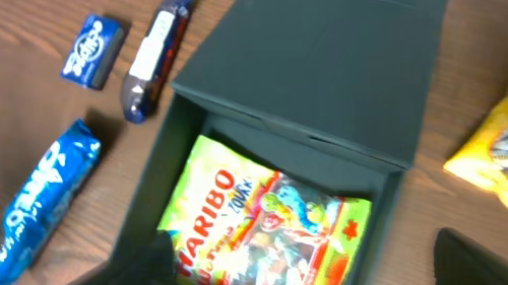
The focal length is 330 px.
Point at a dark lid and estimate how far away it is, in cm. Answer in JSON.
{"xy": [314, 59], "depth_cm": 29.1}
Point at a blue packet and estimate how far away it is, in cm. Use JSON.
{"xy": [34, 213], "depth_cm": 31.3}
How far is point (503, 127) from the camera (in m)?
0.286
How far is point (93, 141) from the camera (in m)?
0.323
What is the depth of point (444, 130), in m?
0.318
